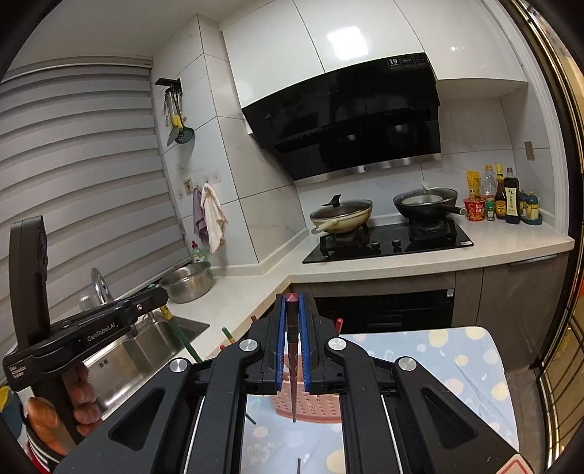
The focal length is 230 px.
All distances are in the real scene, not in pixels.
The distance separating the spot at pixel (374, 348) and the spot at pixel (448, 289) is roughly 44.1 cm.
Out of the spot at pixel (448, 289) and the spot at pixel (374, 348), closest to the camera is the spot at pixel (374, 348).
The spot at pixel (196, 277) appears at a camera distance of 89.4 cm.
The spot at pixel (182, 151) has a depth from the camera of 98.8 cm.
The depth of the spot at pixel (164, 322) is 81.0 cm.
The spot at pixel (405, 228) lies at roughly 107.9 cm from the camera.
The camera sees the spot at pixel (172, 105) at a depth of 82.7 cm.
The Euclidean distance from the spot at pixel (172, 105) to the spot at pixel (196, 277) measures 83.4 cm.
